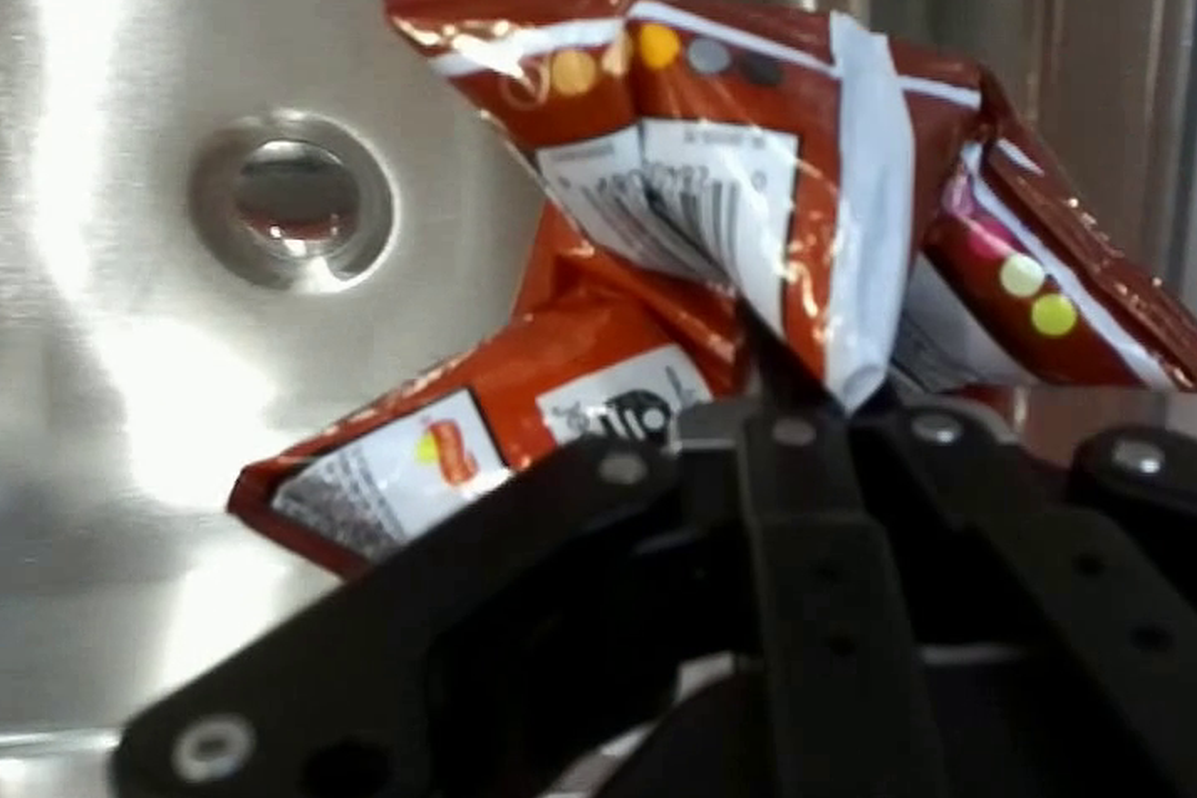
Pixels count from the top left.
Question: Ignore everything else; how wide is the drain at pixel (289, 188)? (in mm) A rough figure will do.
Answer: 68 mm.

